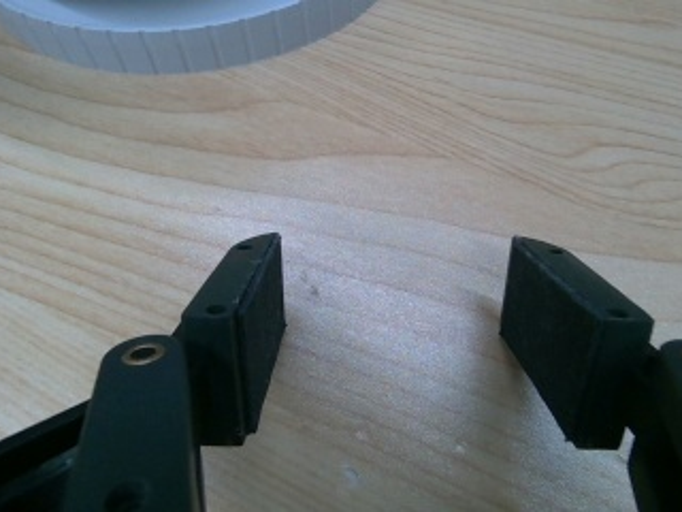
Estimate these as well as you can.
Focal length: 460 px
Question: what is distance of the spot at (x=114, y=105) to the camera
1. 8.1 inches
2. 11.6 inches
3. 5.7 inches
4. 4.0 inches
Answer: 3.

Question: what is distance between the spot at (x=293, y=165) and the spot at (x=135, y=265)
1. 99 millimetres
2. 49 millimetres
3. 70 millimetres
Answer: 2.

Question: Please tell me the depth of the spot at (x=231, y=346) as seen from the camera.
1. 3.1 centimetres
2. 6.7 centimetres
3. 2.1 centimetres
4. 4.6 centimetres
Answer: 2.

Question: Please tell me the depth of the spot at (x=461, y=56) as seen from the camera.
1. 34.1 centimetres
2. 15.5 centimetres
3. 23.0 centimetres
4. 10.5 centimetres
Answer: 2.

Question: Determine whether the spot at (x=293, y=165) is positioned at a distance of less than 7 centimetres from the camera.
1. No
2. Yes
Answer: 1.

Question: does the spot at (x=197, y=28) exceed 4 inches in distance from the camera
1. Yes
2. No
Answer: 1.

